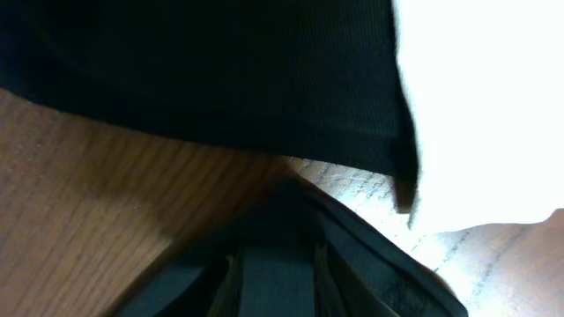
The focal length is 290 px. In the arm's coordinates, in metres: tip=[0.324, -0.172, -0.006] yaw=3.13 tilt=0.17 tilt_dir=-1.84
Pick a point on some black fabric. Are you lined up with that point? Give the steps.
Black fabric: at (261, 75)
Where the gripper would land: (278, 251)
Offset right in the picture ≈ -0.005 m
Offset up in the picture ≈ 0.059 m
Picture right, in the arm's axes = (cos(yaw), sin(yaw)) = (cos(3.13), sin(3.13)) = (-1.000, 0.012)
Picture up, in the arm's axes = (-sin(yaw), cos(yaw)) = (-0.012, -1.000)
Move = offset right × picture right + offset up × picture up = -0.005 × (-1.000, 0.012) + 0.059 × (-0.012, -1.000) = (0.004, -0.059) m
New position = tip + move = (0.324, -0.172) + (0.004, -0.059) = (0.328, -0.231) m
Distance to move = √(0.004² + (-0.059)²) = 0.059 m
Lined up (within 0.02 m)? 0.059 ≥ 0.02, so no
